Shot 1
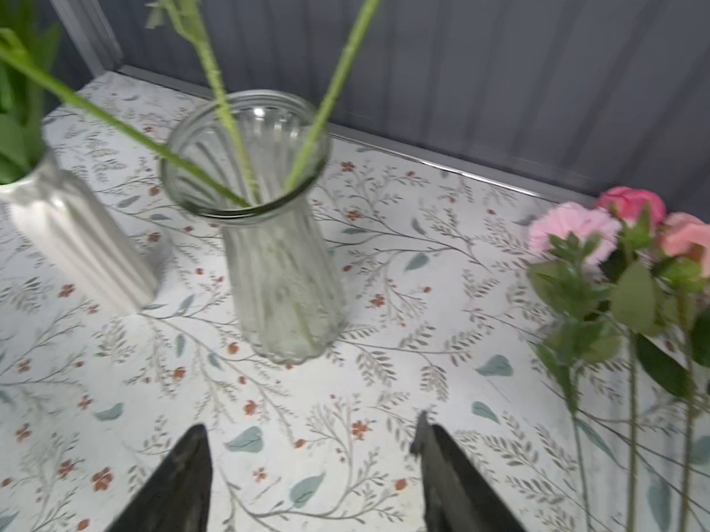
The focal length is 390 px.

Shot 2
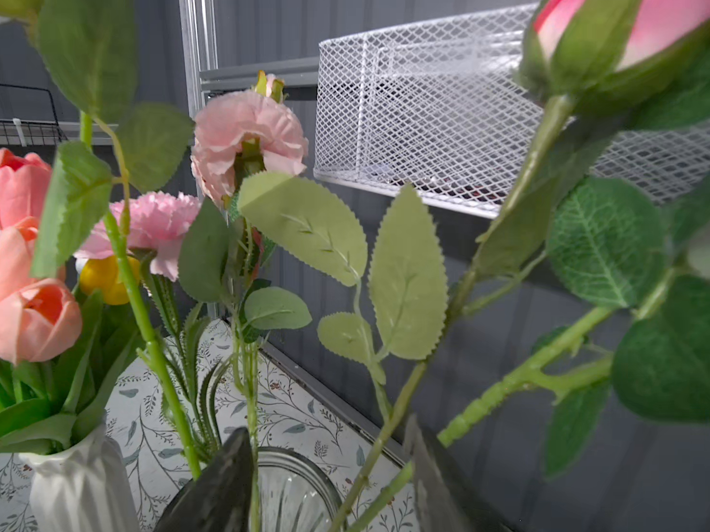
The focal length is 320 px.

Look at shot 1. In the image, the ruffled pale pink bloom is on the right.
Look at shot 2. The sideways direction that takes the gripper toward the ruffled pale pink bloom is left.
